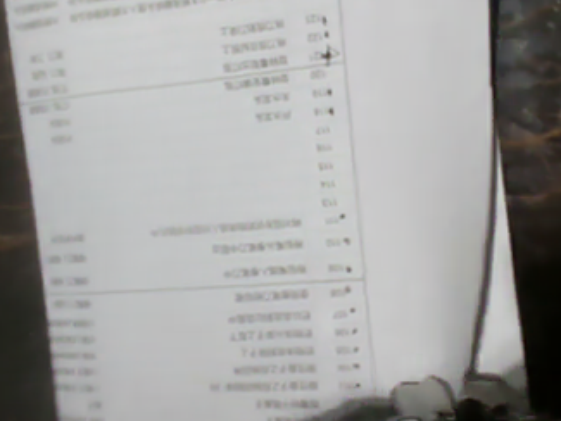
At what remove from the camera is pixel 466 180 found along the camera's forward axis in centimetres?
21.5

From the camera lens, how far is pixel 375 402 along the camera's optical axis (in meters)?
0.23

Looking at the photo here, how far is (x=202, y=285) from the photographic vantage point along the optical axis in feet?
0.78

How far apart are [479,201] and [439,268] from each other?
0.02 meters

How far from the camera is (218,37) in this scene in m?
0.23

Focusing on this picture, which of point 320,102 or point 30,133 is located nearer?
point 320,102

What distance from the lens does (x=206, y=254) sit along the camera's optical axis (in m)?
0.24

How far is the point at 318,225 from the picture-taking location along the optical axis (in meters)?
0.23

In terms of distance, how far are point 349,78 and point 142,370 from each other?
0.363 ft

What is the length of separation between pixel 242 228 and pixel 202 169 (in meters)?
0.02

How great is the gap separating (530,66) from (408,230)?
57 mm

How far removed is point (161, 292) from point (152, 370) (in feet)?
0.08

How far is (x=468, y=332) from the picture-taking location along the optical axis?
0.721 ft

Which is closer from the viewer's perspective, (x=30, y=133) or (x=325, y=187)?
(x=325, y=187)

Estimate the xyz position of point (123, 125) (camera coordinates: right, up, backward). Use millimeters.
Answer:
(-48, 26, -242)

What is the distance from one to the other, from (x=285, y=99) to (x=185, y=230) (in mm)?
50

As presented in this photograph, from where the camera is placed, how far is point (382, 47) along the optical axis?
0.22 metres

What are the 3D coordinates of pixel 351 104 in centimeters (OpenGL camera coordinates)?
(2.0, 3.0, -22.2)

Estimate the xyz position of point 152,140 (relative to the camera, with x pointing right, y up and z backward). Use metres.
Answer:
(-0.039, 0.021, -0.240)

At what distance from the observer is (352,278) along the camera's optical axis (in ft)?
0.74

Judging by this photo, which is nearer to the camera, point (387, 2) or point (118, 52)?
point (387, 2)
